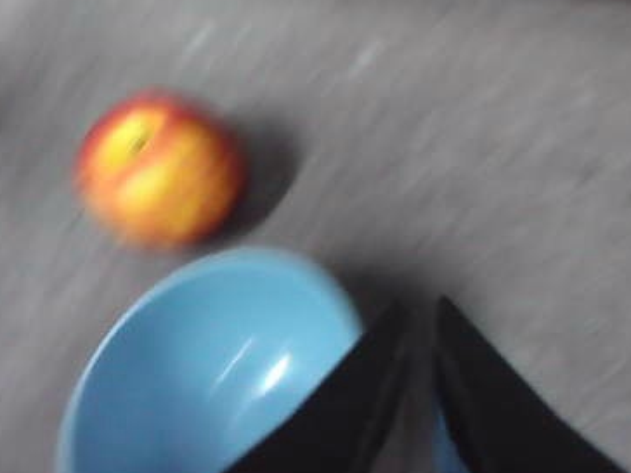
> For alignment with the bowl at 205,388, how should the TCP move sideways and vertically in the tool frame? Reply in plain English.
Translate 8.9 centimetres left and 14.5 centimetres down.
> Would you say the apple at 158,167 is less than 15 centimetres from the gripper's fingertips? Yes or no?
no
> Would the hand remain short of the bowl at 205,388 following a 20 centimetres forward move along its axis? Yes or no?
no
